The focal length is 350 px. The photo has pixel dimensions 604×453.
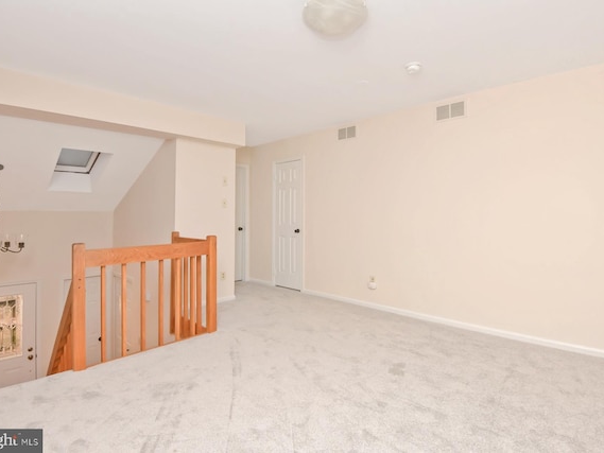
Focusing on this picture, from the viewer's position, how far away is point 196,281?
3.22 meters

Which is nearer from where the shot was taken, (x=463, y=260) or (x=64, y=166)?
(x=463, y=260)

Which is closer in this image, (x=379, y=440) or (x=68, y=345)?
(x=379, y=440)

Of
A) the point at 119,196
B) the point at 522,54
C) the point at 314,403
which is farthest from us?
the point at 119,196

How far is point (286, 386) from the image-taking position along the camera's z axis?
2208mm

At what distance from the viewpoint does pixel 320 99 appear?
3.48m

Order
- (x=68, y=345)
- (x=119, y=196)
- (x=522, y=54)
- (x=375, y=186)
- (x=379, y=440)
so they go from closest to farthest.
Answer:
(x=379, y=440) < (x=522, y=54) < (x=68, y=345) < (x=375, y=186) < (x=119, y=196)

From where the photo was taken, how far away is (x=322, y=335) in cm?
317

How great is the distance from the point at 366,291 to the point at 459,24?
2.93m

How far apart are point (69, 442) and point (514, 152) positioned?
12.2ft

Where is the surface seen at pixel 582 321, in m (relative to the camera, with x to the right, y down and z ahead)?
(2.26, 0.77, 2.77)

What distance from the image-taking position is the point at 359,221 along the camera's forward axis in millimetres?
4307

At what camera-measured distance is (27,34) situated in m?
2.30

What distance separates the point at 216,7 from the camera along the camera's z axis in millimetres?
1998

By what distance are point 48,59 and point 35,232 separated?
3061 millimetres

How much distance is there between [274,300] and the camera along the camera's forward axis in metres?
4.51

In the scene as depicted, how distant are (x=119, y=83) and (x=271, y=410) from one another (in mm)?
2926

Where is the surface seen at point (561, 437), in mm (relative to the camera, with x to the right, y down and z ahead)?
(1284, 1047, 1704)

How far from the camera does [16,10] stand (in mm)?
2044

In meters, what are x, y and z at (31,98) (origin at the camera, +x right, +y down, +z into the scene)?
(-2.25, -1.07, 2.94)

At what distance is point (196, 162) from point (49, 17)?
2.21 metres

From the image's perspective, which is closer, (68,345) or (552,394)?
(552,394)

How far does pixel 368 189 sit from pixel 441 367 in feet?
7.39
